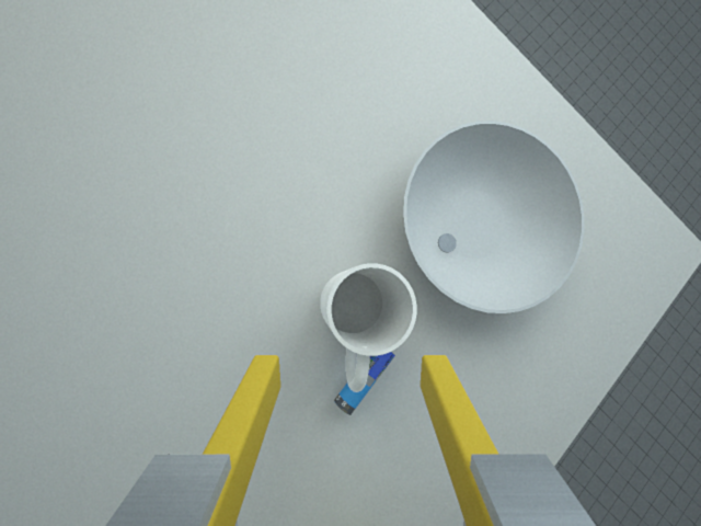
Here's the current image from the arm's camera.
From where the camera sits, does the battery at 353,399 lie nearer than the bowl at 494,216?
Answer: yes
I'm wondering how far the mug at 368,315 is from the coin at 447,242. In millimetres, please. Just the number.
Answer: 112
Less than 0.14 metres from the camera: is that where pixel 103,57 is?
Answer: no
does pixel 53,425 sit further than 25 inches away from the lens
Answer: no
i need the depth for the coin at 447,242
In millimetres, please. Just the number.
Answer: 339
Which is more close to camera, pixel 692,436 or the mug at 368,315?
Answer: mug at 368,315
